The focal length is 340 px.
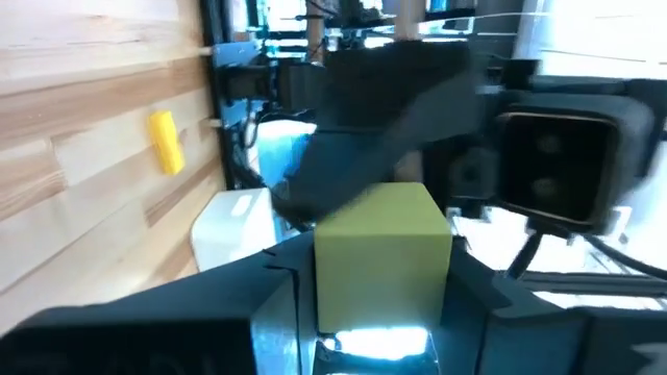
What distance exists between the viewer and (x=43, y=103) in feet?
0.835

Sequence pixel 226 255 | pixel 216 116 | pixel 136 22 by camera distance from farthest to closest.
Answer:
pixel 216 116 → pixel 226 255 → pixel 136 22

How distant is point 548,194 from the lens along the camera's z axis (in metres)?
0.138

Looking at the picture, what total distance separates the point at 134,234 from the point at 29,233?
118 millimetres

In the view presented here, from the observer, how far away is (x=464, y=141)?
0.452ft

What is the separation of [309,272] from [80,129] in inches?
12.00

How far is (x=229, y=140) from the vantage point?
0.567 meters

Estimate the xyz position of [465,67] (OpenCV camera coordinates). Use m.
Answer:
(0.041, -0.039, 0.106)

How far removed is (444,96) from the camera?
107 mm

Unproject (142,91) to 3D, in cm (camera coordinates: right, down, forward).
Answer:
(-21.3, -11.0, 36.7)

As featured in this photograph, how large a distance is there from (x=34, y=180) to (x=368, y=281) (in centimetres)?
28.9

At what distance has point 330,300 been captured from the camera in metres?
0.085

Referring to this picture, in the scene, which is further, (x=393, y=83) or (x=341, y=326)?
(x=393, y=83)

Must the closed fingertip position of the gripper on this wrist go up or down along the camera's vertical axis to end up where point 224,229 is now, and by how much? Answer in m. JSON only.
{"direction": "down", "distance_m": 0.035}

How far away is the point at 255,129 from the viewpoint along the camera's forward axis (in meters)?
0.621

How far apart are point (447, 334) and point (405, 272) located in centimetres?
1.9

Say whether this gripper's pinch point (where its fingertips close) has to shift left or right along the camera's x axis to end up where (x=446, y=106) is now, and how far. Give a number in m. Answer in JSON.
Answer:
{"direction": "right", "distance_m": 0.025}

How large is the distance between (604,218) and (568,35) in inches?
163.03

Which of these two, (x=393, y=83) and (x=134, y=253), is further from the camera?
(x=134, y=253)

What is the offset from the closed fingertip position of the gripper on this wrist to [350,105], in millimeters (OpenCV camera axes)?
(-5, -48, 5)

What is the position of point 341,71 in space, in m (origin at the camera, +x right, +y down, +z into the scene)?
(0.002, -0.044, 0.124)

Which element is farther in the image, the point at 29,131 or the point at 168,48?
the point at 168,48

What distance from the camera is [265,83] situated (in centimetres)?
52.8

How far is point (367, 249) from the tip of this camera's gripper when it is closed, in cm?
3.1

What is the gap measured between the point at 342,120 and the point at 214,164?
1.588 feet

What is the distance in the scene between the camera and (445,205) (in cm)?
14.7

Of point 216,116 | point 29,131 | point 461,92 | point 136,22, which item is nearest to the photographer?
point 461,92
